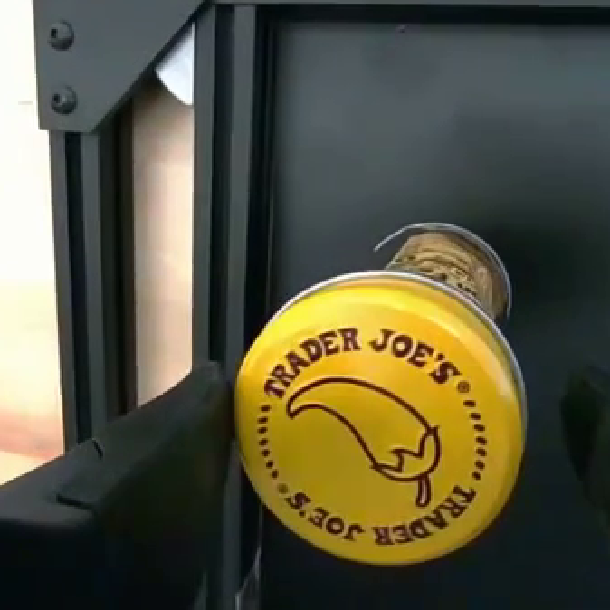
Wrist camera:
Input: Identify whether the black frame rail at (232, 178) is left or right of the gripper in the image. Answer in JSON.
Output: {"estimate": "left"}
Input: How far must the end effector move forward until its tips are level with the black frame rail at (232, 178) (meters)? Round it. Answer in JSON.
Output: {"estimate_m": 0.09}
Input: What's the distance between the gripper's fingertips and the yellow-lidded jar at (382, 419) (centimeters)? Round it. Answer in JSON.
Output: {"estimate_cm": 2}
